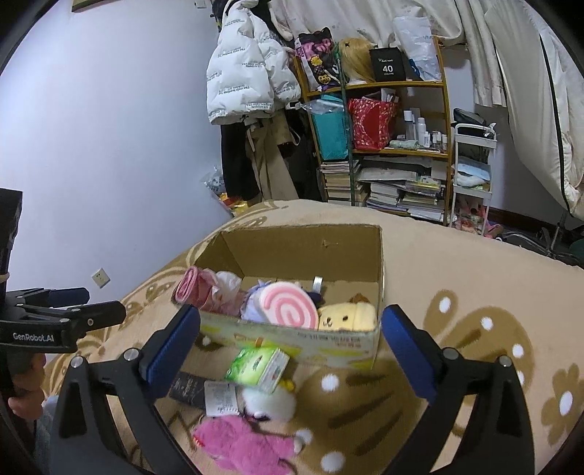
<question>Find which of the open cardboard box at (302, 244) and the pink swirl roll plush at (289, 305) lies farther from the camera.
A) the open cardboard box
B) the pink swirl roll plush</question>
<answer>A) the open cardboard box</answer>
<question>For the log: distance between the cluttered shelf at (383, 146) and the green tissue pack at (258, 368)?
A) 1.027m
B) 1.739m
C) 0.358m
D) 0.606m</question>
<answer>A) 1.027m</answer>
<question>how far away is the white cart at (472, 175) from the camera in this shot
A) 0.171m
B) 0.696m
C) 0.345m
D) 0.085m</question>
<answer>B) 0.696m</answer>
<question>If you stretched a string from the pink swirl roll plush at (289, 305) straight to the yellow dog plush at (346, 316), how long would it be?
A) 0.014m
B) 0.061m
C) 0.029m
D) 0.007m</question>
<answer>B) 0.061m</answer>
<question>Kindly provide the distance between the surface at (448, 152) and the white cart at (472, 175).
A) 0.146m
B) 0.283m
C) 0.076m</question>
<answer>A) 0.146m</answer>
<question>How much distance lies between the pink rolled cloth at (191, 288) and the surface at (189, 147), point to point?
A) 1.204m
B) 0.687m</question>
<answer>A) 1.204m</answer>
<question>Checking: how far is the open cardboard box at (302, 244) from the white fluffy toy at (268, 403)?
A) 0.323m
B) 0.209m</question>
<answer>B) 0.209m</answer>
